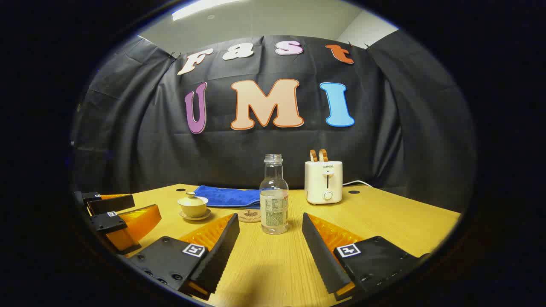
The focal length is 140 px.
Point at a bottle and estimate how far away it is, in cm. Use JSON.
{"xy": [274, 186], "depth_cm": 27.1}
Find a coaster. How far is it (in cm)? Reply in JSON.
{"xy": [249, 215], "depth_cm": 37.4}
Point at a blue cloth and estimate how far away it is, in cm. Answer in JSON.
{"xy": [224, 197], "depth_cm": 47.1}
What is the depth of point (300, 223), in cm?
32.5
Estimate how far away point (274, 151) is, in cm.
66.9
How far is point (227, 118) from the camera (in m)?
0.67
